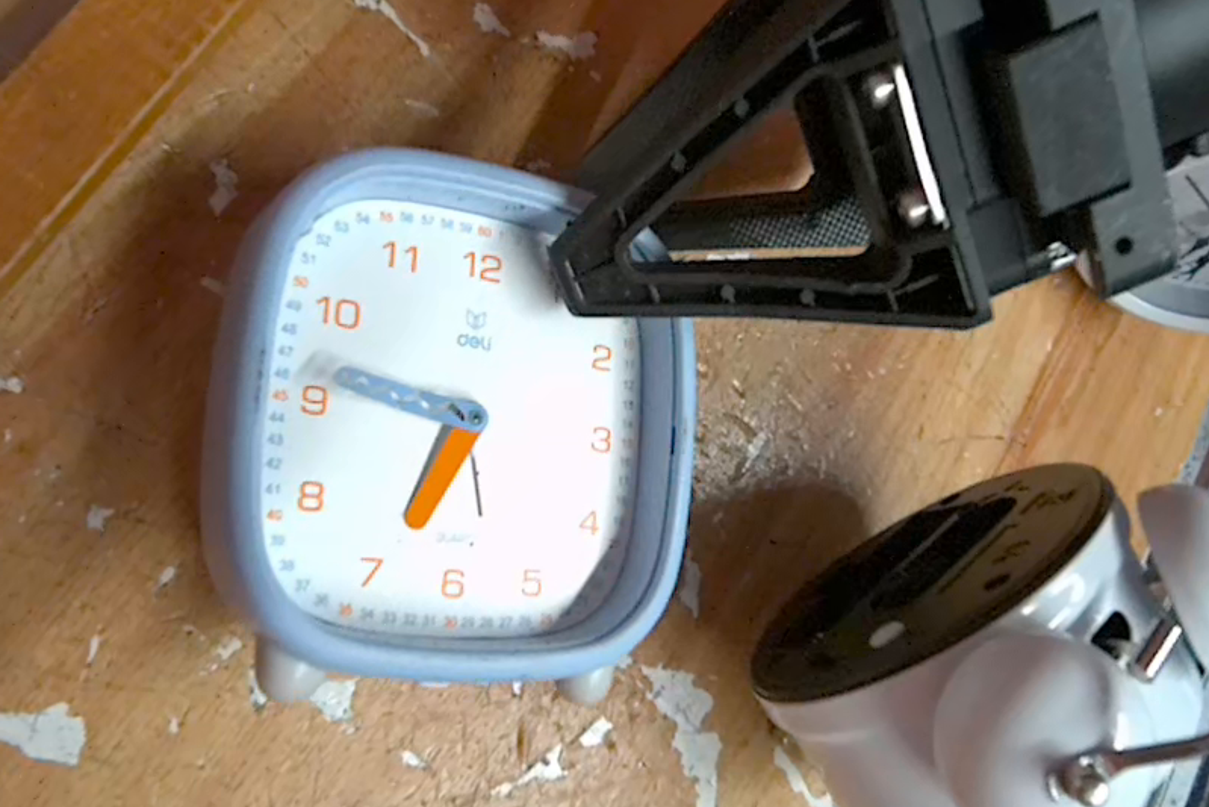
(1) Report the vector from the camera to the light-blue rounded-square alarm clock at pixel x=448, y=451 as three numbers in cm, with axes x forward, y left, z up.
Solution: (19.0, 2.8, -1.0)
